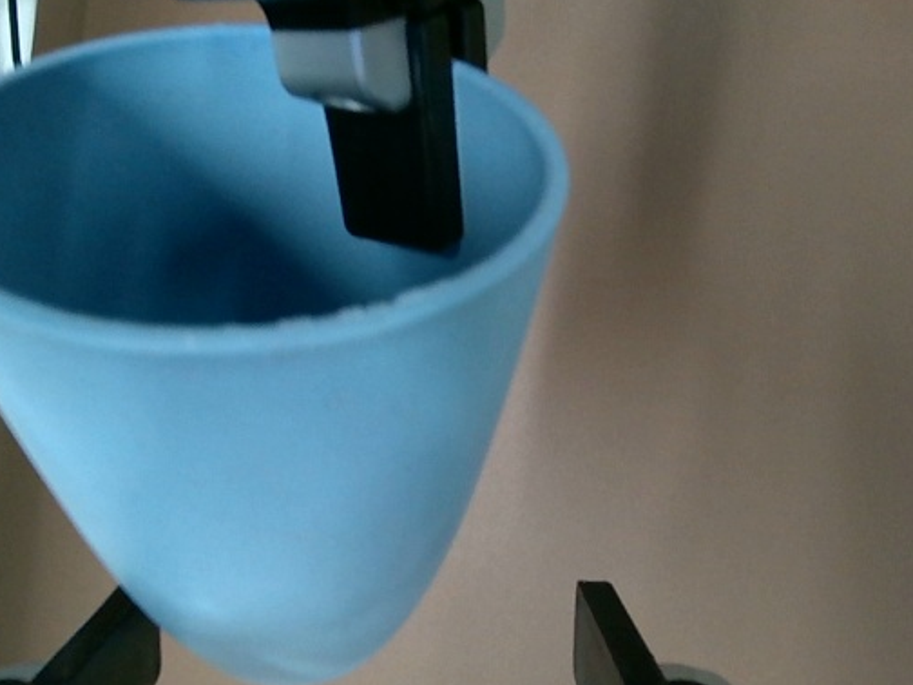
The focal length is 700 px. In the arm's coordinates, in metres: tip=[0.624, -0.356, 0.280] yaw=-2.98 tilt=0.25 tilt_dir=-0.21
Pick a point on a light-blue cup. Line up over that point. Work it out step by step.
Light-blue cup: at (254, 395)
Spot straight below the gripper: (371, 595)
Gap right in the picture ≈ 0.008 m (measured in the arm's xy plane; from this camera angle, the point appears left of the landing spot)
Gap up in the picture ≈ 0.053 m
Picture right, in the arm's axes = (cos(yaw), sin(yaw)) = (cos(-2.98), sin(-2.98)) = (-0.987, -0.161)
Picture up, in the arm's axes = (-sin(yaw), cos(yaw)) = (0.161, -0.987)
Move = gap right * picture right + gap up * picture up = 0.008 * (-0.987, -0.161) + 0.053 * (0.161, -0.987) = (0.001, -0.054) m
Target = tip + move = (0.624, -0.356) + (0.001, -0.054) = (0.625, -0.410) m
Distance to move = sqrt(0.001^2 + (-0.054)^2) = 0.054 m
Lined up before the move (within 0.02 m)? 0.054 >= 0.02, so no
